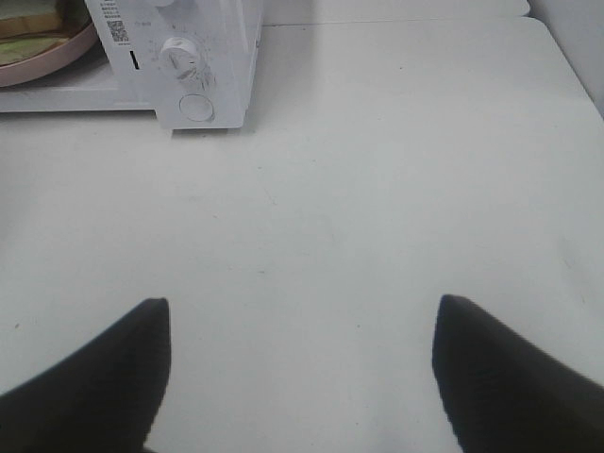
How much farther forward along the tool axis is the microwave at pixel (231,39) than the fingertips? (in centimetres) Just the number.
38.3
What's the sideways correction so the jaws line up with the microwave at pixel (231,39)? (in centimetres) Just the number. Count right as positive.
-6.0
